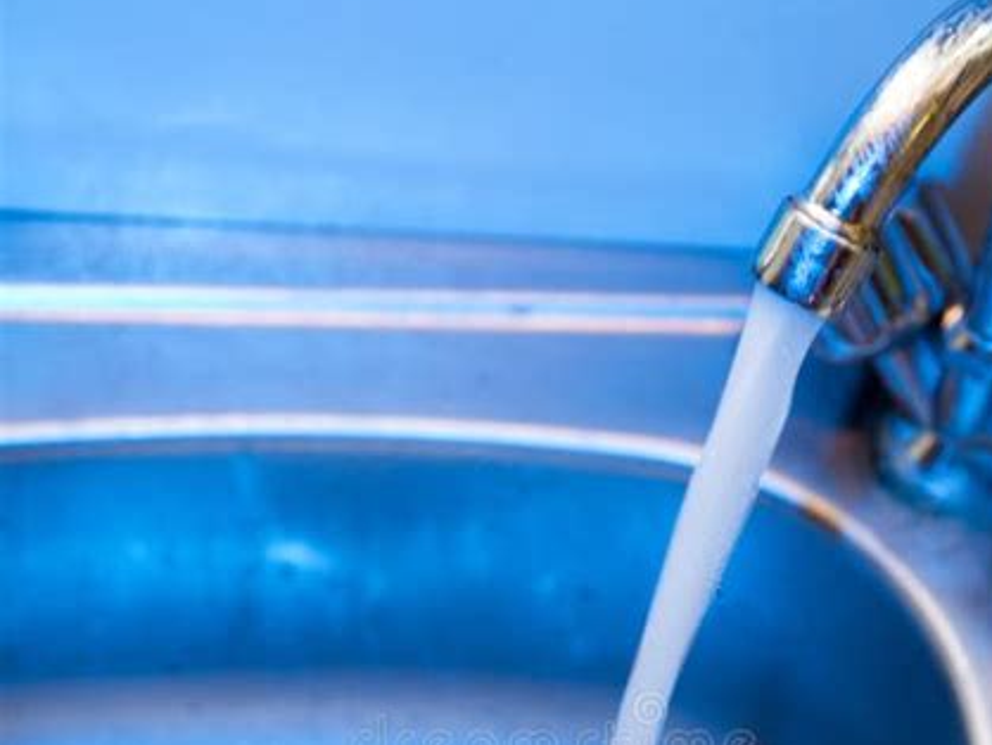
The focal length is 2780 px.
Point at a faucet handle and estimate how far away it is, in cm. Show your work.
Position in the image: (903, 281)
Endpoints: (850, 359), (950, 209)
Span in pixels = √((950 - 850)² + (359 - 209)²) = 180 px
Physical span ≈ 4.6 cm
Distance from the camera = focal length · physical span / span in pixels = 2780 · 4.6 / 180 = 71.0 cm
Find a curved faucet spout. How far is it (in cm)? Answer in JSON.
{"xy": [910, 134], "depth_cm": 58.8}
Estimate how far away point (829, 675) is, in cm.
79.2
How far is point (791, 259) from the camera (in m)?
0.590
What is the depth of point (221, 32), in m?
0.730
